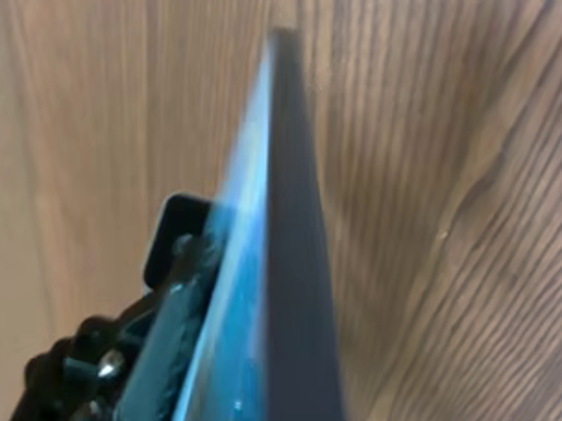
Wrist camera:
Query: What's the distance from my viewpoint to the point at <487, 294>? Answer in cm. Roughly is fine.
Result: 31cm
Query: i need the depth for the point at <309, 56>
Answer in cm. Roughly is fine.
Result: 31cm
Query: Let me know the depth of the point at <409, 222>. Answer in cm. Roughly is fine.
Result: 32cm
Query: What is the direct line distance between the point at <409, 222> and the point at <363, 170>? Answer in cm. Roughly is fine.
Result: 4cm
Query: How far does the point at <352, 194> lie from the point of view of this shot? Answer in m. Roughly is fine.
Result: 0.33m
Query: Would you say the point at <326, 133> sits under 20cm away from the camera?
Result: no
